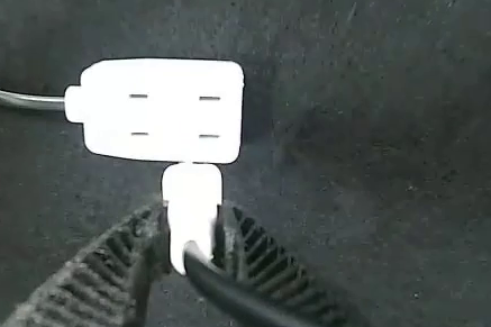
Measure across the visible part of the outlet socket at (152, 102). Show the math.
True size ≈ 2.8 cm
Endpoints: (151, 160), (154, 59)
Apparent size = √((154 - 151)² + (160 - 59)²) = 101 px
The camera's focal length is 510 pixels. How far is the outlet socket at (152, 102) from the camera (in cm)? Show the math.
Depth = focal length × true size / apparent size = 510 × 2.8 / 101 = 14.1 cm
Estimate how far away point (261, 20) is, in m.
0.165
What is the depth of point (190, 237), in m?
0.129
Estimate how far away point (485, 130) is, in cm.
17.0
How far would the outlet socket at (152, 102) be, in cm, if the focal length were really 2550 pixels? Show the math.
Depth = focal length × true size / apparent size = 2550 × 2.8 / 101 = 70.7 cm
